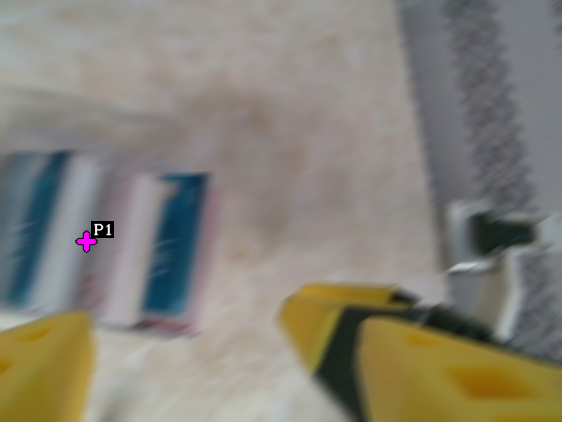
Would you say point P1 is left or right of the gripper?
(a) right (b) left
b
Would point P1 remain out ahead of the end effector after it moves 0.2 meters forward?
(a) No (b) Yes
a
